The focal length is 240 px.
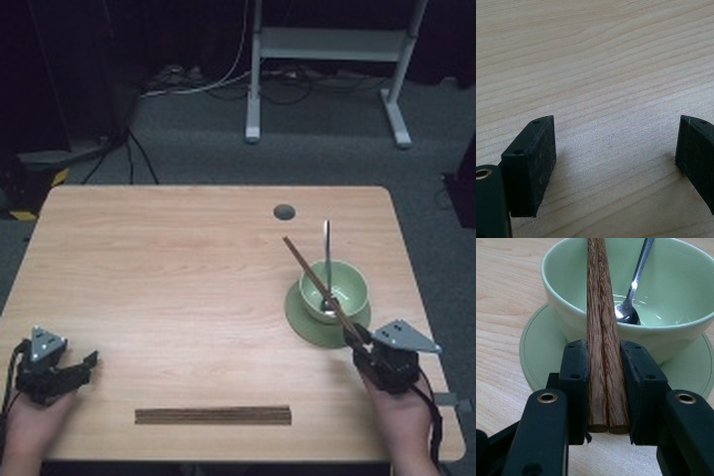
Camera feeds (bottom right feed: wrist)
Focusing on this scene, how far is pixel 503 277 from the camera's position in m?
0.267

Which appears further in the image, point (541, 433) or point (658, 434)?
point (658, 434)

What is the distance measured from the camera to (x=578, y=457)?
0.144m

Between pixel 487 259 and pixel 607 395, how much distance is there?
28.3 centimetres

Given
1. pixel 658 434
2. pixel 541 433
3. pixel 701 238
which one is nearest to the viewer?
pixel 541 433

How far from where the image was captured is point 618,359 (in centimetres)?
9.4

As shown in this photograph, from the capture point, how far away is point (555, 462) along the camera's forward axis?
0.050 m

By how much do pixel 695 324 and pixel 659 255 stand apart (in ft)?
0.335

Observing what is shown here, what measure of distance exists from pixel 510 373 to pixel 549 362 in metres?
0.030

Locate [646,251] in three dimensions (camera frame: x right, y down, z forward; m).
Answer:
(0.041, -0.084, 0.193)

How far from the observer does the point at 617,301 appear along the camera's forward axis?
219 mm

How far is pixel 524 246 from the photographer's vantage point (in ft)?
1.053

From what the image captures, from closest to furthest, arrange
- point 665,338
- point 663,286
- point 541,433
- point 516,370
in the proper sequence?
point 541,433 < point 665,338 < point 516,370 < point 663,286

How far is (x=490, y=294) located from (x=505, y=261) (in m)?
0.070

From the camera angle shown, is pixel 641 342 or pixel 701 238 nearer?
pixel 641 342

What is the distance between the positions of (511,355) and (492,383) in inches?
1.13

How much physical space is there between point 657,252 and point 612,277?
41mm

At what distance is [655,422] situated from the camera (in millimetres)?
78

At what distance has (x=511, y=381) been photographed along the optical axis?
176 millimetres

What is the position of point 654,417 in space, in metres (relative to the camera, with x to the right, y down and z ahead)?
(0.019, 0.019, 0.077)

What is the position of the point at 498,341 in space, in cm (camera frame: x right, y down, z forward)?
(-8.2, -1.3, 20.1)

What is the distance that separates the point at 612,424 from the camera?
0.260 ft
